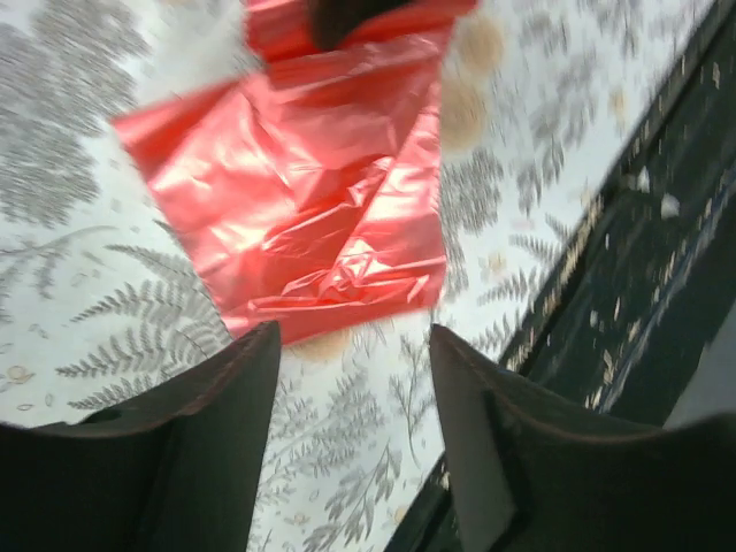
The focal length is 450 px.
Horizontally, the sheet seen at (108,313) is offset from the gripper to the left.
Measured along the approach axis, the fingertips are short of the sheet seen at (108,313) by 57 millimeters.
